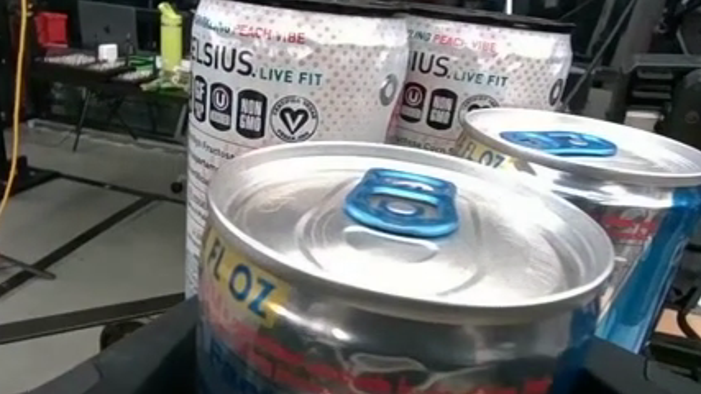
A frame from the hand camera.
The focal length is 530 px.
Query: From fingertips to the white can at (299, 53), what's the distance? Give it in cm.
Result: 5.7
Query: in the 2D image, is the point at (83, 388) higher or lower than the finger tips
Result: lower
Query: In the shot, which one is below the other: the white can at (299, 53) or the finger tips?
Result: the finger tips
